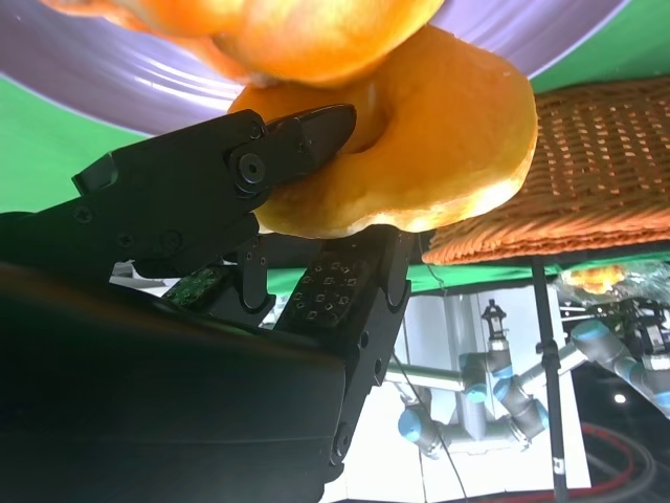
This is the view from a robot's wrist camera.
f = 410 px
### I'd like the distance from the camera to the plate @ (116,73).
approx. 15.1cm

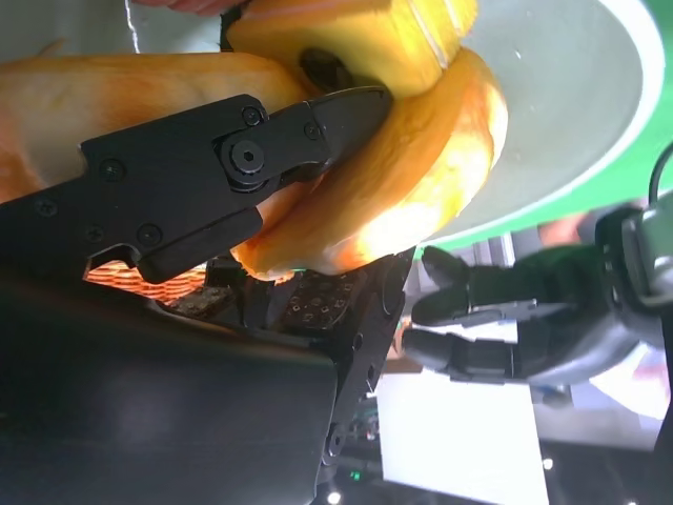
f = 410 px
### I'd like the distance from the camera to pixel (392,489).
approx. 385.8cm

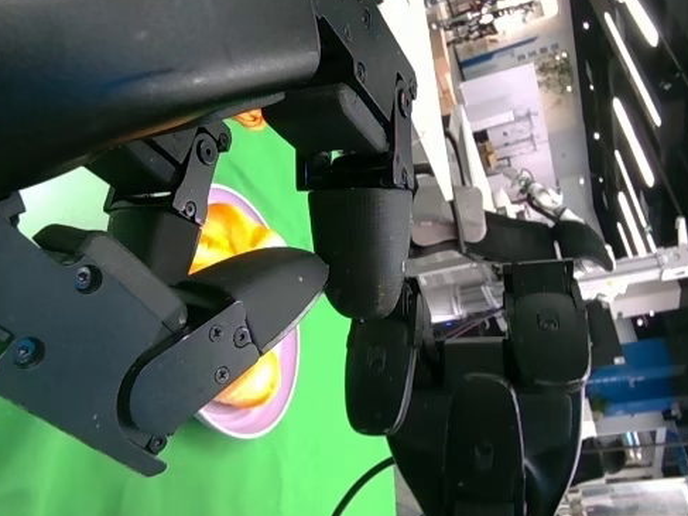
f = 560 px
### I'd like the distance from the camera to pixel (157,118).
approx. 7.7cm

